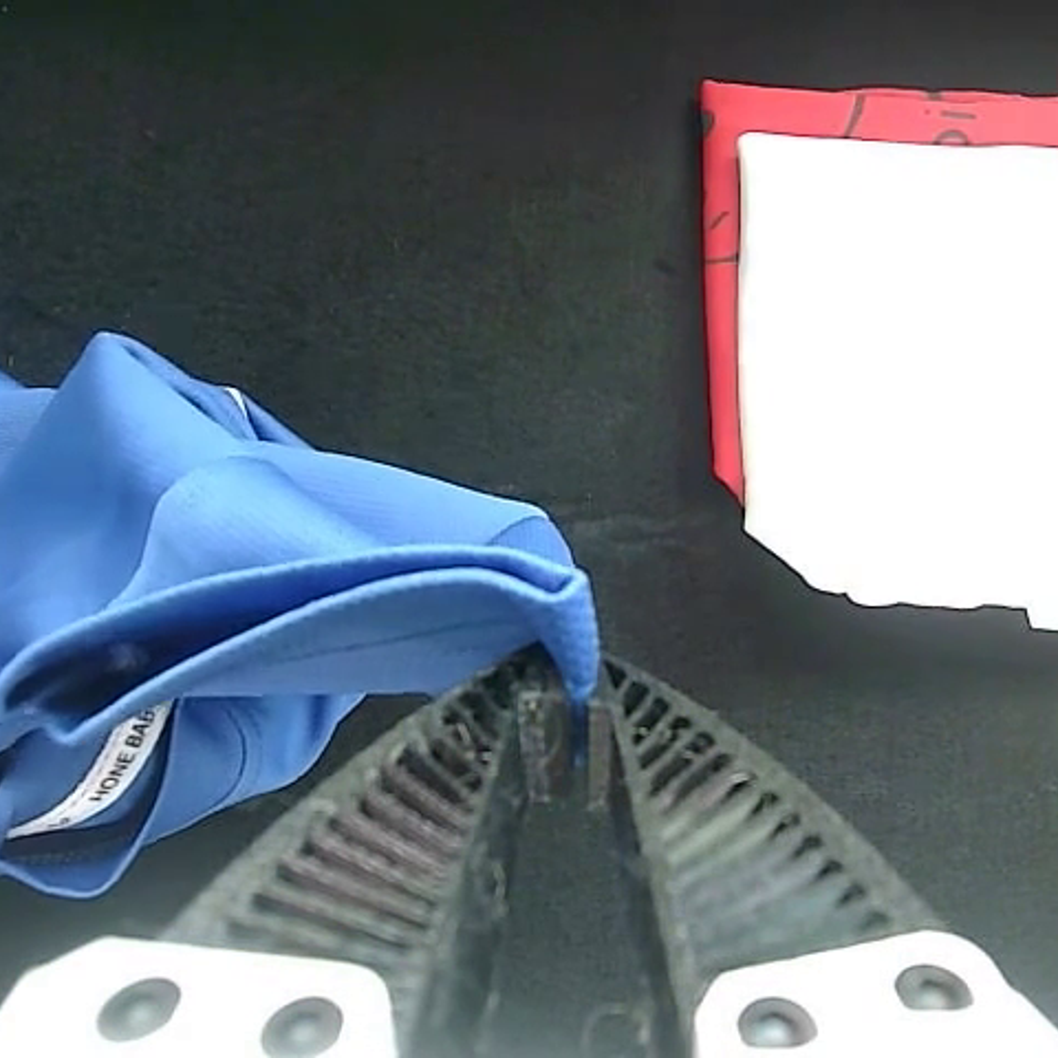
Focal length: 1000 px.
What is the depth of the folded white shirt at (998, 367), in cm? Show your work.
Actual size ≈ 16.6 cm
Edge pixels: (989, 607), (1010, 96)
Size in pixels = sqrt((1010 - 989)^2 + (607 - 96)^2) = 511 px
Depth = focal length * actual size / size in pixels = 1000 * 16.6 / 511 = 32.5 cm
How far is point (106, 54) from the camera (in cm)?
30.5
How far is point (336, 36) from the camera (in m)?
0.315
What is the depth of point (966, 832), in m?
0.328
